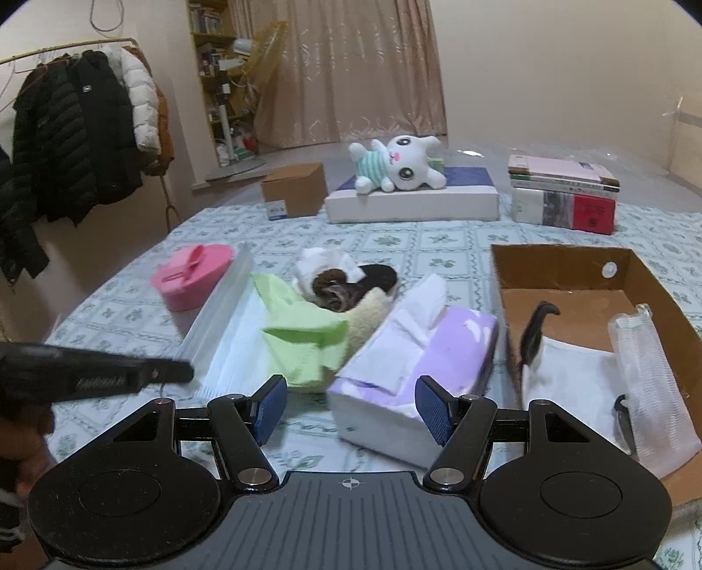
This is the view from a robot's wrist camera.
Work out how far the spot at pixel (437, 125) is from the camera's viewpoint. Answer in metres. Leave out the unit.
1.81
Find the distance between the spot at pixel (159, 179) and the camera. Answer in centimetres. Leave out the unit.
150
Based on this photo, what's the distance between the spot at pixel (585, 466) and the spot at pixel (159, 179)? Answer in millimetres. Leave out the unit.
1948
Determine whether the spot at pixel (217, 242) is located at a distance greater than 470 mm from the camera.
Yes.
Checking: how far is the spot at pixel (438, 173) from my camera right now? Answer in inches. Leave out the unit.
24
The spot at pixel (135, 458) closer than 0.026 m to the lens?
No.
